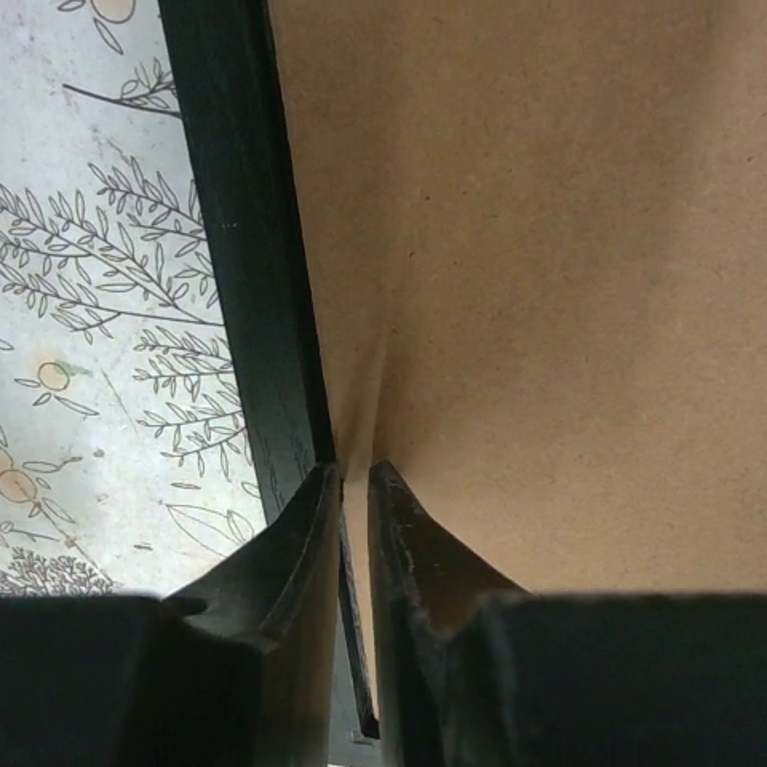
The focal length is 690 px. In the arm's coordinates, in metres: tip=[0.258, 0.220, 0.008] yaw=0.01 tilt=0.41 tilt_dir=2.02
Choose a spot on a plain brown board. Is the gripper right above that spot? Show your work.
Plain brown board: pixel (663, 214)
Where the gripper would land: (362, 452)
Error right in the image ≈ 0.054 m
Error up in the image ≈ 0.057 m
Image right, in the arm's axes = (cos(yaw), sin(yaw)) = (cos(0.01), sin(0.01)) = (1.000, 0.010)
Image up, in the arm's axes = (-sin(yaw), cos(yaw)) = (-0.010, 1.000)
Move = error right · image right + error up · image up = 0.054 · (1.000, 0.010) + 0.057 · (-0.010, 1.000) = (0.053, 0.058) m
New position = tip + move = (0.258, 0.220) + (0.053, 0.058) = (0.311, 0.278) m
Length of the move = √(0.053² + 0.058²) = 0.079 m
Lined up (within 0.02 m)? 0.079 ≥ 0.02, so no
